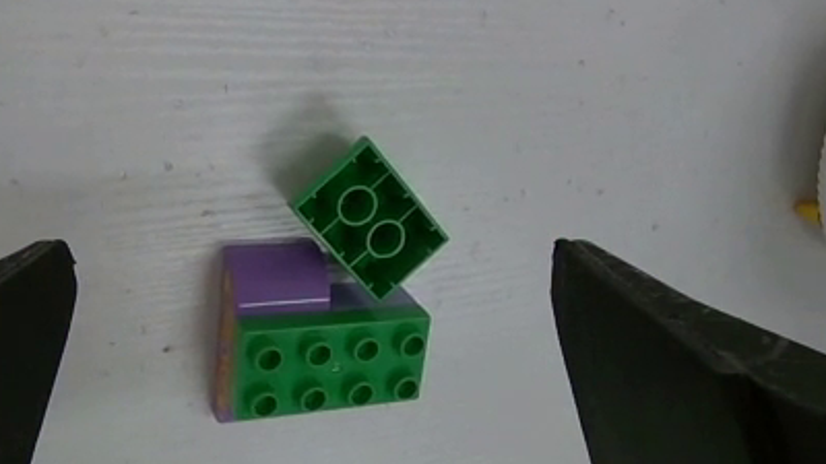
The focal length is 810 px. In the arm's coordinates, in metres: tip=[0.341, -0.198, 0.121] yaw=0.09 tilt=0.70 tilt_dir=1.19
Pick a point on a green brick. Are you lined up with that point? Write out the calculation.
Green brick: at (362, 209)
Spot straight below the gripper: (195, 134)
Error right in the picture: about 0.047 m
Error up in the picture: about -0.024 m
Picture right, in the arm's axes = (cos(yaw), sin(yaw)) = (cos(0.09), sin(0.09)) = (0.996, 0.090)
Picture up, in the arm's axes = (-sin(yaw), cos(yaw)) = (-0.090, 0.996)
Move = error right * picture right + error up * picture up = 0.047 * (0.996, 0.090) + (-0.024) * (-0.090, 0.996) = (0.049, -0.020) m
Target = tip + move = (0.341, -0.198) + (0.049, -0.020) = (0.390, -0.218) m
Distance to move = sqrt(0.049^2 + (-0.020)^2) = 0.053 m
Lined up (within 0.02 m)? 0.053 >= 0.02, so no
